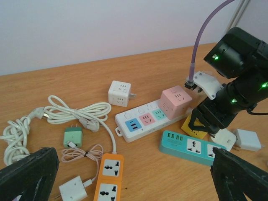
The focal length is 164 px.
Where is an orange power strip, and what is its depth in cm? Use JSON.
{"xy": [109, 176], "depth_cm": 33.3}
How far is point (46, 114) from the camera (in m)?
0.438
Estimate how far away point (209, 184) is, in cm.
36.6
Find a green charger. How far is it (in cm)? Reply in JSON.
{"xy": [73, 137], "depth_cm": 39.1}
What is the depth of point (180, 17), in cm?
65.9
